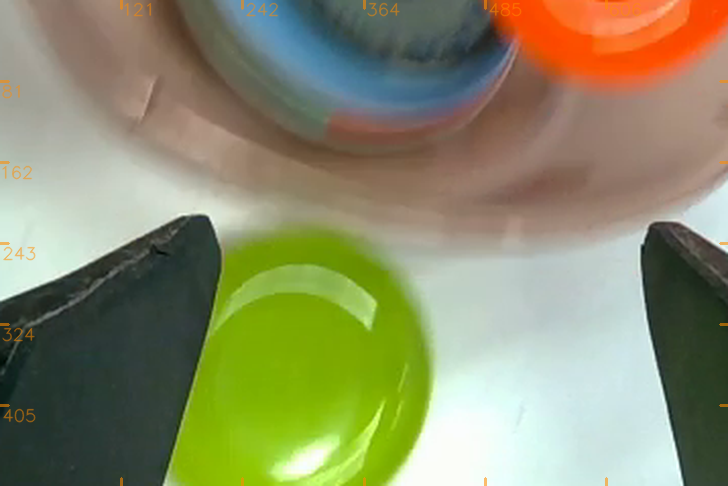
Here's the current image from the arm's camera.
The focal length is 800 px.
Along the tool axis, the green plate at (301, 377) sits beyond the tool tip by 8.7 cm.
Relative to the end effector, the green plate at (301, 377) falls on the left.
